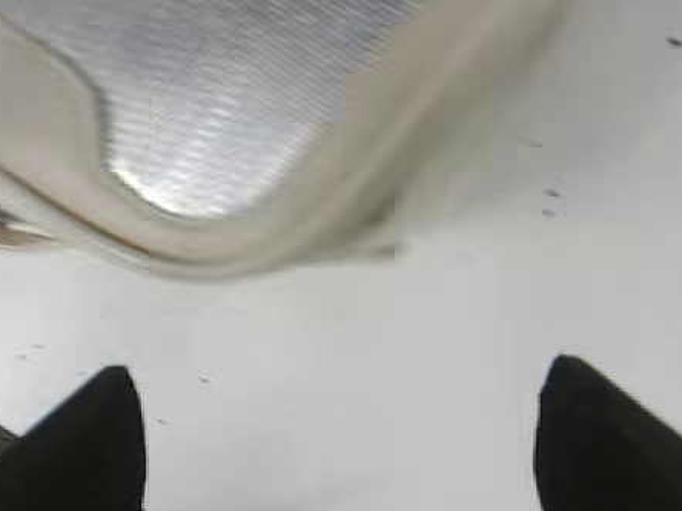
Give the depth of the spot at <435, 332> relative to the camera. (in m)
0.271
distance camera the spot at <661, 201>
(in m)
0.253
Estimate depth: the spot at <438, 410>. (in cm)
27.2
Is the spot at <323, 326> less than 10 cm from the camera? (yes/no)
no
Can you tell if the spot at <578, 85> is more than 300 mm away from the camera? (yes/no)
no
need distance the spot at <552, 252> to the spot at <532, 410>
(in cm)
5.6
